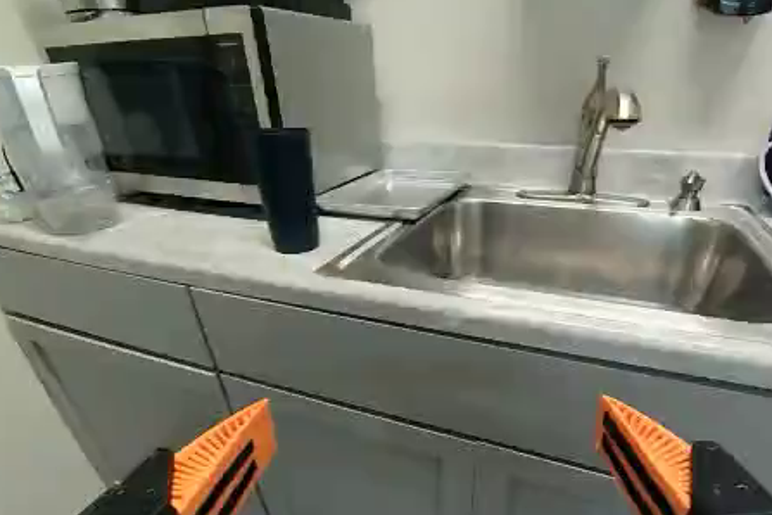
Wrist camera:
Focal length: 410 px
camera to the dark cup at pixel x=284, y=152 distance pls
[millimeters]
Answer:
540 millimeters
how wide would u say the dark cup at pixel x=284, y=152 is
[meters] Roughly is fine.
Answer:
0.07 meters
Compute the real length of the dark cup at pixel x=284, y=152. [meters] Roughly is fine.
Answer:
0.17 meters
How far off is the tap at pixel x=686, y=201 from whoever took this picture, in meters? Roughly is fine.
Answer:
0.78 meters
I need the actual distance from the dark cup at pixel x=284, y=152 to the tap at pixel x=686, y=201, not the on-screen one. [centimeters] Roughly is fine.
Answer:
72 centimeters
